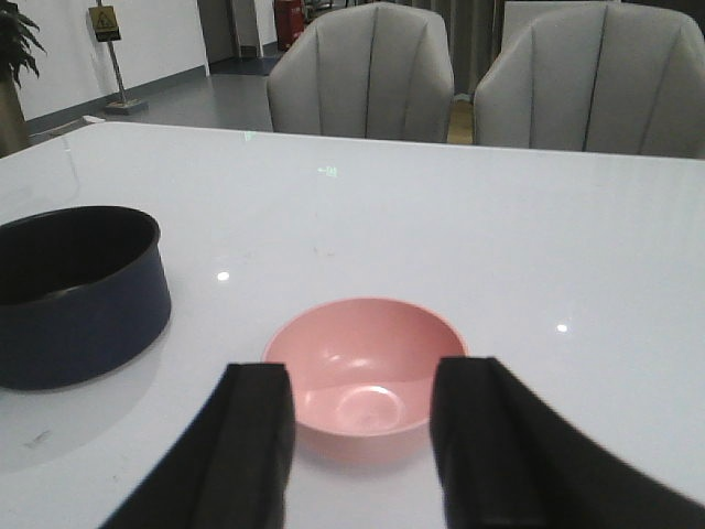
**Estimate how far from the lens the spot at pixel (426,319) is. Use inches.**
It's roughly 15 inches from the lens.

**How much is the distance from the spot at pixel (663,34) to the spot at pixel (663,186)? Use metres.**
Around 0.56 metres.

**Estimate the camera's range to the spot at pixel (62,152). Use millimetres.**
I'd say 947 millimetres.

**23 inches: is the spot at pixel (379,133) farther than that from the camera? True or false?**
True.

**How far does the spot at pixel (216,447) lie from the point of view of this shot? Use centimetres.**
8 centimetres.

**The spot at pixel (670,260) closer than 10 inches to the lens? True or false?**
False.

